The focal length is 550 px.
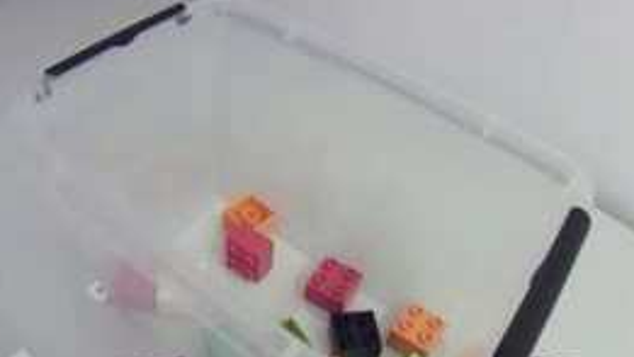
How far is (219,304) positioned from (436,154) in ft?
0.583

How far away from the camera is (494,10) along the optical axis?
50.3 cm

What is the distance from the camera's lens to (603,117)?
19.15 inches

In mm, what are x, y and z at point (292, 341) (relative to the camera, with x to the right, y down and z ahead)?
(-9, 57, 189)

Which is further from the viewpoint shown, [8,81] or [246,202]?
[8,81]

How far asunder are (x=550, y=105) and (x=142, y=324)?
424 mm

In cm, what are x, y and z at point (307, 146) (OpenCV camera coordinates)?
(-0.7, -2.2, 38.5)

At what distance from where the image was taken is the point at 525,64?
510mm

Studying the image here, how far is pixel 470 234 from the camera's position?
1.094 feet

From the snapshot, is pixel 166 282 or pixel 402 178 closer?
pixel 166 282

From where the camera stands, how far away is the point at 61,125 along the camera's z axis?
0.305 metres

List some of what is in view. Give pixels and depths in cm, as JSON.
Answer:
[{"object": "black handles", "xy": [538, 312], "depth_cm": 20.1}]

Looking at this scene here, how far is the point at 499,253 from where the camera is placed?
32.5 centimetres

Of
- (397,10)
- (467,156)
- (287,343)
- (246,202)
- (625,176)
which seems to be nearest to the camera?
(287,343)

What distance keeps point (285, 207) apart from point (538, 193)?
199 millimetres

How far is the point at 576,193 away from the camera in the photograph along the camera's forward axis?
0.265 metres

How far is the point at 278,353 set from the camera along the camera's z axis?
188mm

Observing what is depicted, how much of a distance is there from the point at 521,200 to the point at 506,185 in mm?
12
